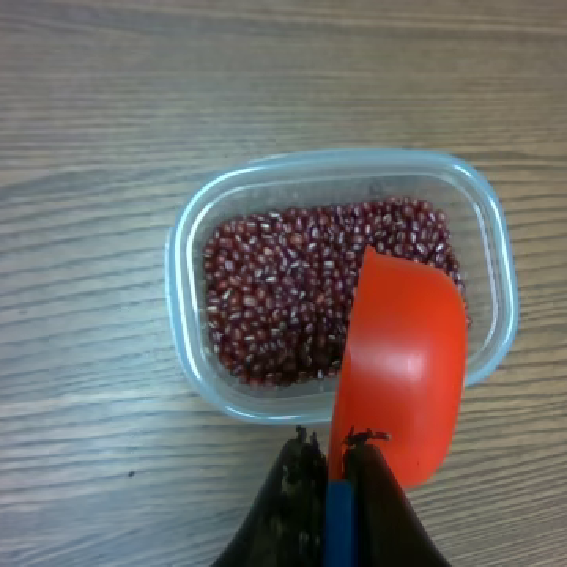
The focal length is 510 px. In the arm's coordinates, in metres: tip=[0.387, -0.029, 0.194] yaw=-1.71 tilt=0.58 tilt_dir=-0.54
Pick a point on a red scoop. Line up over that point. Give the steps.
Red scoop: at (397, 370)
Spot straight below the gripper: (266, 384)
Offset right in the image: about 0.015 m
Offset up in the image: about 0.017 m
Image right, in the arm's axes = (cos(yaw), sin(yaw)) = (cos(-1.71), sin(-1.71)) = (-0.139, -0.990)
Image up, in the arm's axes = (-sin(yaw), cos(yaw)) = (0.990, -0.139)
Move = offset right * image right + offset up * image up = 0.015 * (-0.139, -0.990) + 0.017 * (0.990, -0.139) = (0.015, -0.017) m
New position = tip + move = (0.387, -0.029) + (0.015, -0.017) = (0.402, -0.046) m
Distance to move = sqrt(0.015^2 + (-0.017)^2) = 0.023 m
Lined up before moving (within 0.02 m)? 0.023 >= 0.02, so no
